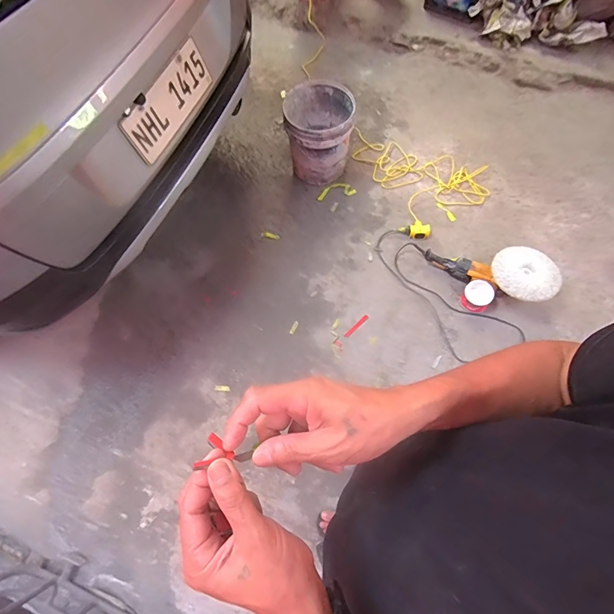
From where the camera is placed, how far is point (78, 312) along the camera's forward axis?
1.53 m

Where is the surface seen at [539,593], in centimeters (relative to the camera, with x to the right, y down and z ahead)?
(12.9, 15.9, 20.2)

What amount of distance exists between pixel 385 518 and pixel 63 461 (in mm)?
1408

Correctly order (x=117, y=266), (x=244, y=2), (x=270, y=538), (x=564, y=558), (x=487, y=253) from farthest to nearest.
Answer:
(x=487, y=253)
(x=244, y=2)
(x=117, y=266)
(x=270, y=538)
(x=564, y=558)

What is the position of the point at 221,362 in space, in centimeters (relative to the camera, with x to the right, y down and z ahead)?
(-33.2, 22.1, 147.0)

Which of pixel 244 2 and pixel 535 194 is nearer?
pixel 244 2

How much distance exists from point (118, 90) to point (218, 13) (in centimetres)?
48.6

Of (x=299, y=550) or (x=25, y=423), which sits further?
(x=25, y=423)

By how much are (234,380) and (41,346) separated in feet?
2.55

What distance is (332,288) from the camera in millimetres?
1600

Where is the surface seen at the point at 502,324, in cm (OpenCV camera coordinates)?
(75.4, 7.0, 146.5)

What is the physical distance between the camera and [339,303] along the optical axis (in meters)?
1.57

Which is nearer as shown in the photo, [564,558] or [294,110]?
[564,558]

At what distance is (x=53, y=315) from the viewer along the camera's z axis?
3.795 feet

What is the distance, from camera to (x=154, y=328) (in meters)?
1.52

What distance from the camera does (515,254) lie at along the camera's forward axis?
1412 mm

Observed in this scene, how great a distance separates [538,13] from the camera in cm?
194.7

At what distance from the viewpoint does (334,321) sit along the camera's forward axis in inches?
59.49

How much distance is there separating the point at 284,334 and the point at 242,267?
13.91 inches

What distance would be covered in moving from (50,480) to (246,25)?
172.7cm

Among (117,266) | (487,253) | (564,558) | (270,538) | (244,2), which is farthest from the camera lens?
(487,253)

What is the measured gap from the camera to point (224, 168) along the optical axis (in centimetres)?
185.2

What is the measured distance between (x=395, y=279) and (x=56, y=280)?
1192mm
